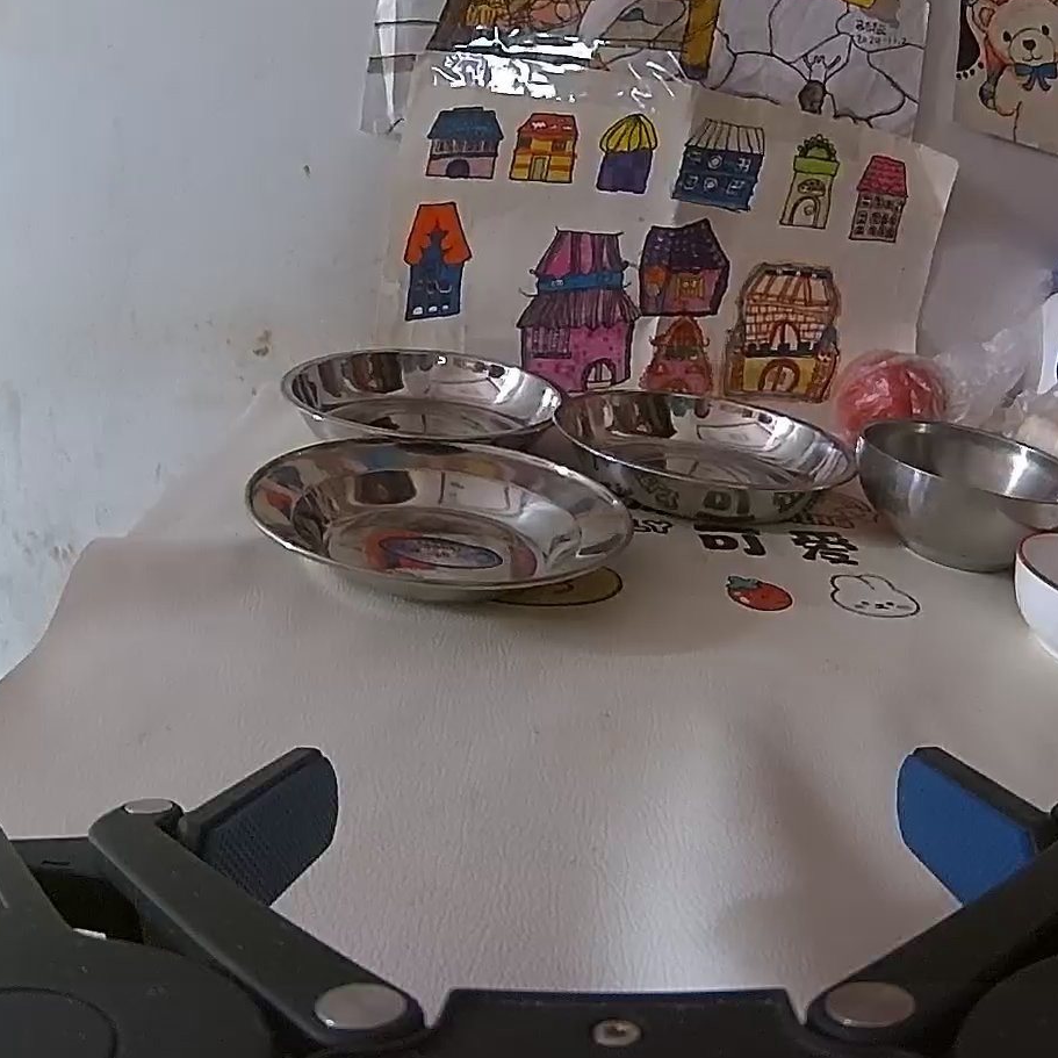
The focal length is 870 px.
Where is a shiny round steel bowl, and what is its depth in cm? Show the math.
Pixel: (423, 394)
Opposite edges: (282, 388), (559, 404)
Apparent span = √((559 - 282)² + (404 - 388)²) = 277 px
Actual span ≈ 15.5 cm
Distance from the camera = focal length · actual span / apparent span = 870 · 15.5 / 277 = 48.7 cm
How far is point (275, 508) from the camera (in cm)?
31.1
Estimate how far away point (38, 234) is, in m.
0.502
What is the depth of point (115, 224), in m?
0.508
